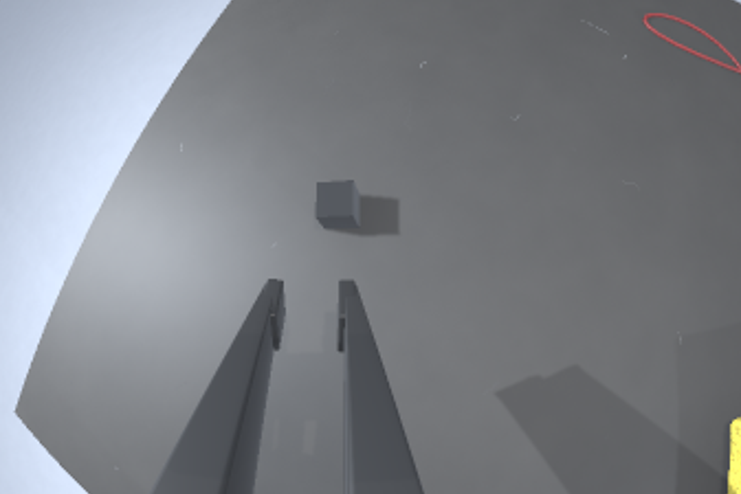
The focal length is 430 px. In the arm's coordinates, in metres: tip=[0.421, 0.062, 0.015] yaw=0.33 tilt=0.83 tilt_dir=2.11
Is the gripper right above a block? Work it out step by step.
Block: pixel (337, 205)
Where the gripper would land, going straight down: (351, 320)
Offset right in the picture ≈ -0.004 m
Offset up in the picture ≈ 0.066 m
Picture right, in the arm's axes = (cos(yaw), sin(yaw)) = (cos(0.33), sin(0.33)) = (0.946, 0.324)
Picture up, in the arm's axes = (-sin(yaw), cos(yaw)) = (-0.324, 0.946)
Move = offset right * picture right + offset up * picture up = -0.004 * (0.946, 0.324) + 0.066 * (-0.324, 0.946) = (-0.025, 0.061) m
Target = tip + move = (0.421, 0.062) + (-0.025, 0.061) = (0.396, 0.123) m
Length of the move = sqrt((-0.025)^2 + 0.061^2) = 0.066 m
Lined up (within 0.02 m)? 0.066 >= 0.02, so no
